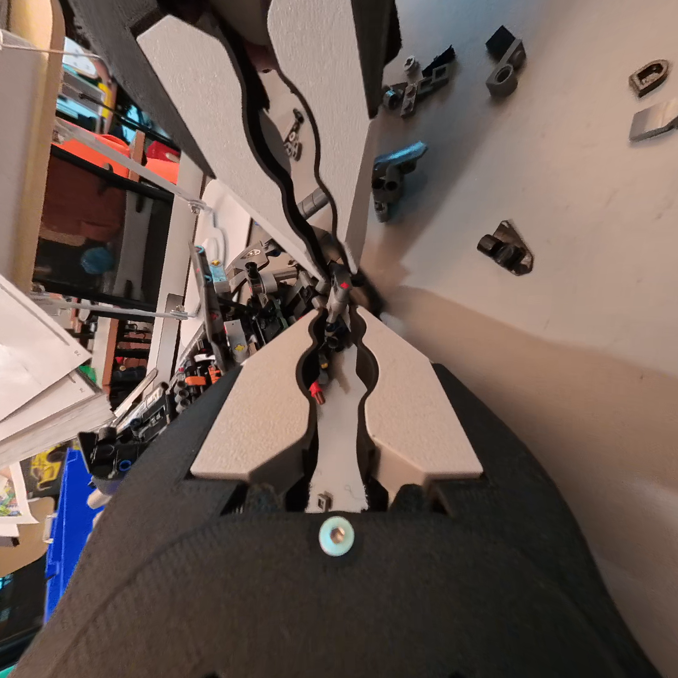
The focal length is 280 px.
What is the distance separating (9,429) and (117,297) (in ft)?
3.509

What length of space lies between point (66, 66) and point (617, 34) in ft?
15.409

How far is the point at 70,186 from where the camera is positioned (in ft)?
3.021

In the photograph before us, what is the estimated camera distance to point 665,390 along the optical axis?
8.4 centimetres

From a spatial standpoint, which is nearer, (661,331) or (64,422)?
(661,331)

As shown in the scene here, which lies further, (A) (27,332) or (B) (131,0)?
(A) (27,332)

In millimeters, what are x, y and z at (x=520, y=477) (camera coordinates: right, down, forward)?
(40, 30, 62)

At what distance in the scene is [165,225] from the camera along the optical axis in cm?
115.5

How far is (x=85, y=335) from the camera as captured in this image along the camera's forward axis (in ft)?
8.378

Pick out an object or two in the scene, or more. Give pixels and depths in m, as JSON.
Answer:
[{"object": "white table", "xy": [550, 183], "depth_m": 0.110}]

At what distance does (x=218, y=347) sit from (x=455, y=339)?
0.367 ft

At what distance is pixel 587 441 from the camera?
9.5 cm

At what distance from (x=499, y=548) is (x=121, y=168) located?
1.889 metres

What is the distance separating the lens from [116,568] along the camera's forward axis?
49 mm

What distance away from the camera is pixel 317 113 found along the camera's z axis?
0.314 ft

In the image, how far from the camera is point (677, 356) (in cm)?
8.3

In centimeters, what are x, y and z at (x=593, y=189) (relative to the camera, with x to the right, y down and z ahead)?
(9.0, -5.3, 10.1)

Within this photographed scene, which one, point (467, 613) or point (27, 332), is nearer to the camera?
point (467, 613)
